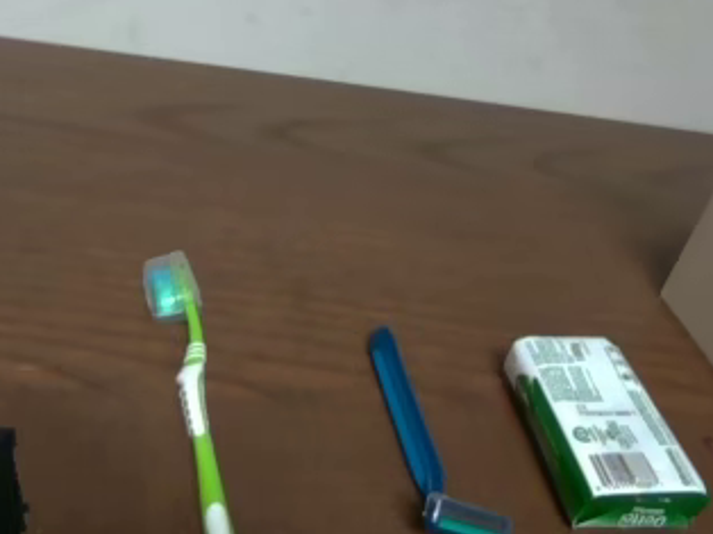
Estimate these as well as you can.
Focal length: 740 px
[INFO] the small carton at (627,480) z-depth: 28cm
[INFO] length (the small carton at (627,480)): 9cm
